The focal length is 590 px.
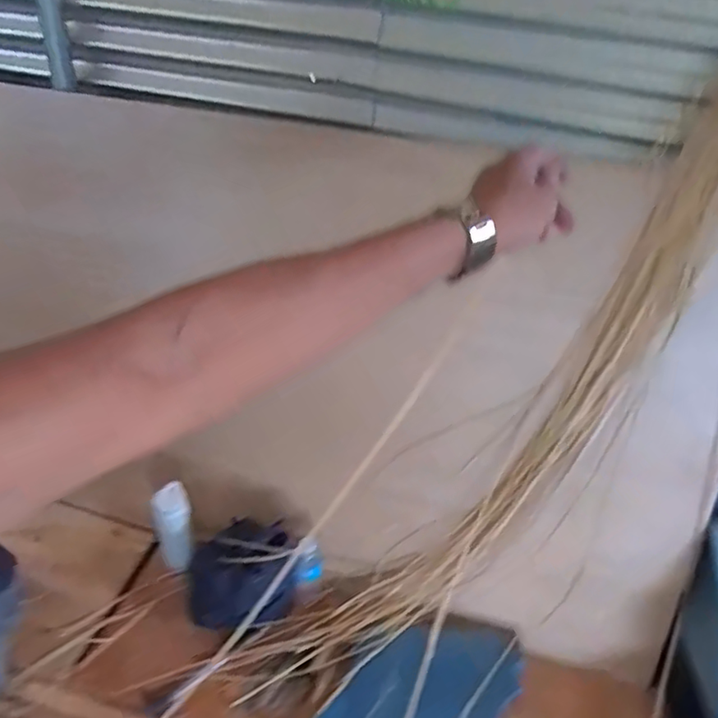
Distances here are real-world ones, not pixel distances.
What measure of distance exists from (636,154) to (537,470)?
1.784 feet

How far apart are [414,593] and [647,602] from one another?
418 mm

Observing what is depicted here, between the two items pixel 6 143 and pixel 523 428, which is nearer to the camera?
pixel 523 428

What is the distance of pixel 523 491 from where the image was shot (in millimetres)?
1059

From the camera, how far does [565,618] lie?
1.086 metres

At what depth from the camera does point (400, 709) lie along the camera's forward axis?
997mm

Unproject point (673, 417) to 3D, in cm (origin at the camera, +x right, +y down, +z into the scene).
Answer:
(51.8, 9.7, 96.9)

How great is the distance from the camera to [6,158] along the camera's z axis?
129.7 centimetres

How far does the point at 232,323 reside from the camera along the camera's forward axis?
346 millimetres

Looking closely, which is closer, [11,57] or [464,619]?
[464,619]

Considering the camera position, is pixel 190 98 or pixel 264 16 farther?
pixel 190 98

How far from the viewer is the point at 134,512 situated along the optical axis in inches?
52.28

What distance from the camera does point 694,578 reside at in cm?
105.4

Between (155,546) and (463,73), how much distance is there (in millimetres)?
1156

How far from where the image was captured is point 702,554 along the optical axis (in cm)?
105.7

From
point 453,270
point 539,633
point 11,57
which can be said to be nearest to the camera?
point 453,270

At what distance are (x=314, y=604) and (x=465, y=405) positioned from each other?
510 millimetres

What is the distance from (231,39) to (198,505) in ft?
3.021

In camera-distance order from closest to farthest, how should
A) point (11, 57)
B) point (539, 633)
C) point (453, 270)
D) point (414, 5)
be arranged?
point (453, 270) → point (414, 5) → point (539, 633) → point (11, 57)

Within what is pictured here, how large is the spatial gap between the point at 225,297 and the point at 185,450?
0.934 metres

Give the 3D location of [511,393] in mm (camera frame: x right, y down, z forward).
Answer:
(272, 61, 1047)

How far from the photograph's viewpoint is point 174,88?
1218 millimetres

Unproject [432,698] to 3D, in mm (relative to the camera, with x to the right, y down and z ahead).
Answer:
(127, 587, 1016)
